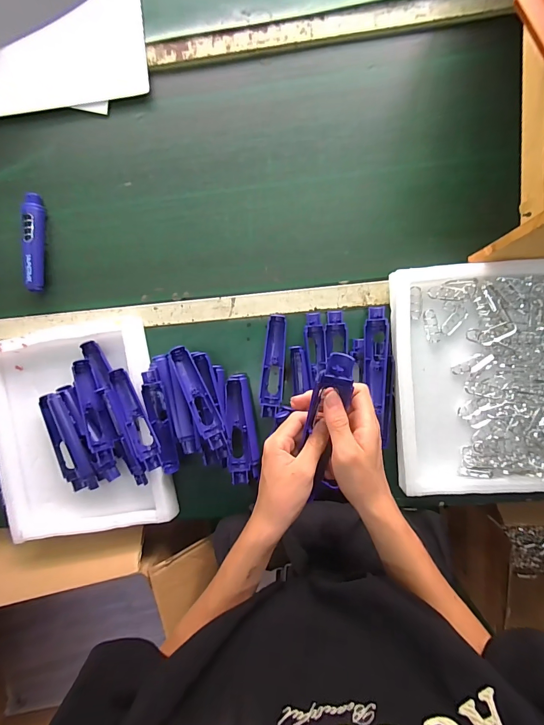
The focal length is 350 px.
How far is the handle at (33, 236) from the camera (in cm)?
62.5
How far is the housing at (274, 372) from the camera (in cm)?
60.6
